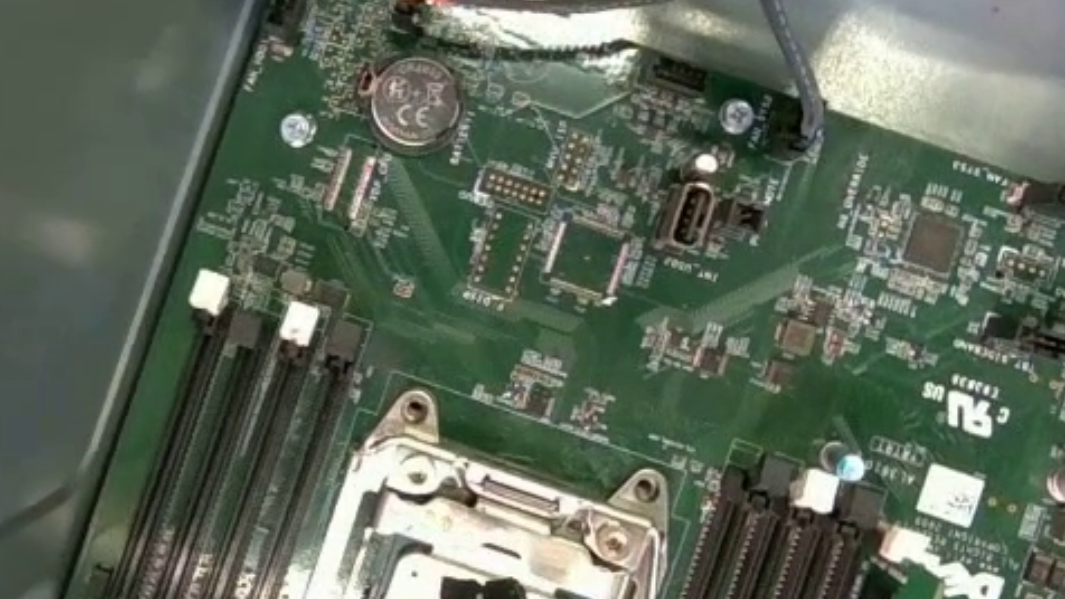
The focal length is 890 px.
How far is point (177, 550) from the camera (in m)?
0.20
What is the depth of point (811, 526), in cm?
19.0
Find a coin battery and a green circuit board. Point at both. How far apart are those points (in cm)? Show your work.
Coin battery: at (415, 103), depth ~ 19.8 cm
Green circuit board: at (611, 148), depth ~ 20.3 cm
Difference in the image plane ~ 4.6 cm
Depth difference = 20.3 - 19.8 = 0.5 cm
Distance = sqrt(difference in the image plane**2 + depth difference**2) = sqrt(4.6**2 + 0.5**2) = 4.6 cm
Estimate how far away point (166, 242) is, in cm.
19.7
